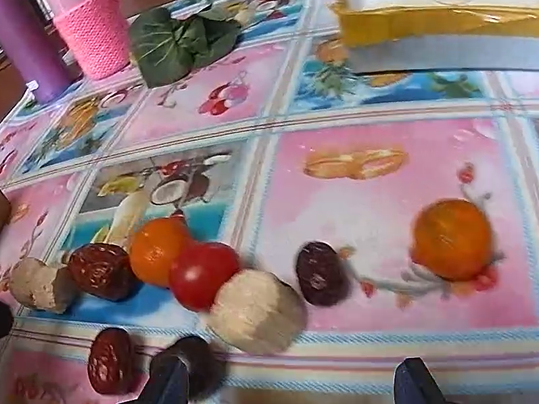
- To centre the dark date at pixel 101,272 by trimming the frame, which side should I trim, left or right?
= right
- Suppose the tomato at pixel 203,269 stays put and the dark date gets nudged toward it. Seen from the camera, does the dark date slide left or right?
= right
